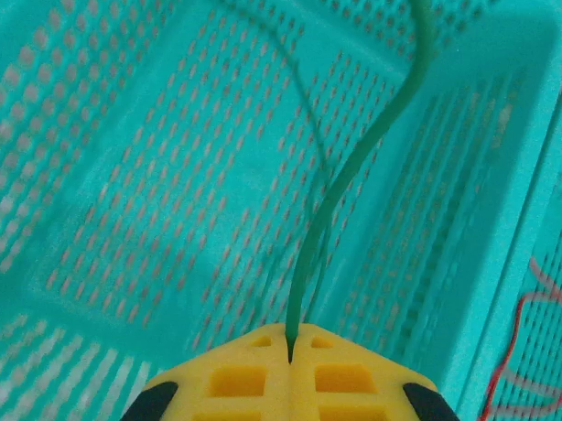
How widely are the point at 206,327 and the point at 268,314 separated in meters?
0.044

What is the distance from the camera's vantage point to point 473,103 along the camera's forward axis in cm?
24.8

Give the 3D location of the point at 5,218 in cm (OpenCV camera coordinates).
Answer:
(-14.1, 0.4, 18.3)

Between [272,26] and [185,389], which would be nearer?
[185,389]

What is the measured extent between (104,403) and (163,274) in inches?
3.25

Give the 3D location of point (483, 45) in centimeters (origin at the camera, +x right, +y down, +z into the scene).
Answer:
(14.1, -11.5, 24.6)

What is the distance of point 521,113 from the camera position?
214mm

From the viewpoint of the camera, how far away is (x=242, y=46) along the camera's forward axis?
0.269 m

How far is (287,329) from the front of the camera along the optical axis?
83mm

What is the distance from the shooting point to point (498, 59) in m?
0.239

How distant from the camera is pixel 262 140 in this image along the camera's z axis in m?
0.266

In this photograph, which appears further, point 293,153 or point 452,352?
point 293,153

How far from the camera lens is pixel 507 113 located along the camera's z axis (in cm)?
22.1

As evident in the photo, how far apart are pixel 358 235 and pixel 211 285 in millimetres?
116

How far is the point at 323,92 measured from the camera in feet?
0.926

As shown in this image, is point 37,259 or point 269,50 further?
point 269,50

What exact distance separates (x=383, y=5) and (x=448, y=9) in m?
0.045
